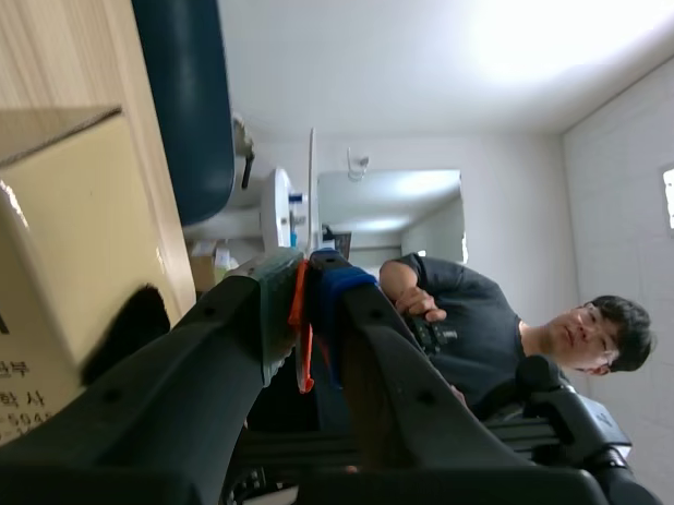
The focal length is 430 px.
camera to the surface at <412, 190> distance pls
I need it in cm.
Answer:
~293.1 cm
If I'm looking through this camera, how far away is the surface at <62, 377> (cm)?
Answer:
~16.5 cm
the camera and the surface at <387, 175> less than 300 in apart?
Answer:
yes
